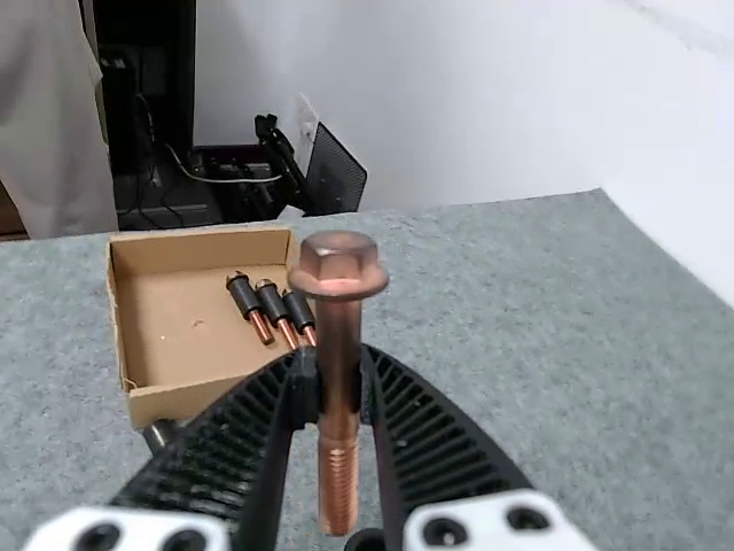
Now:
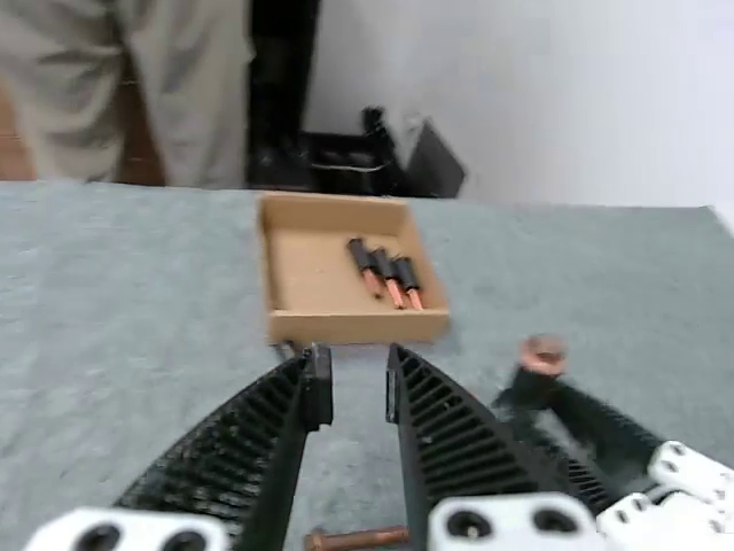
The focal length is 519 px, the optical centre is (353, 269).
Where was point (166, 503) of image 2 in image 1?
on the gripper
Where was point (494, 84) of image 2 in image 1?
[381, 81]
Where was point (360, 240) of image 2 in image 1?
[243, 277]
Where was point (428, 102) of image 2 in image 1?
[319, 104]
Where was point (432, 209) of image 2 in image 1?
[322, 228]
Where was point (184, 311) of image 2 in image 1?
[20, 403]
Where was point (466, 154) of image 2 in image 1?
[363, 154]
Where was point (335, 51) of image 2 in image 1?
[215, 58]
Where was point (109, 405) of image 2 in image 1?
out of view
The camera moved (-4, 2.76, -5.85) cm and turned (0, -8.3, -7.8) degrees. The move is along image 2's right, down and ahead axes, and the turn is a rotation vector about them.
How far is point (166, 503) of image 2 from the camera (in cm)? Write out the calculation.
Match in image 1: it moves with the camera, so can't triangulate
Depth ≈ 8.2 cm
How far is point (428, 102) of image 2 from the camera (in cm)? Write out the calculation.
Match in image 1: (319, 104)
Lens distortion: small
With the camera's turn undone = (319, 104) rotated by (0, 8.3, 7.8) degrees = (417, 105)
Disparity in x = 417 - 428 = -11 px
Pixels from centre = 417 - 353 = 64 px
Depth = (focal length · move right - pixels from centre · move ahead) / disparity = (519 · (-4) - 64 · (-5.85)) / (-11) = (-2076 - (-374.4)) / (-11) = -1701.6 / (-11) = 154.7 cm
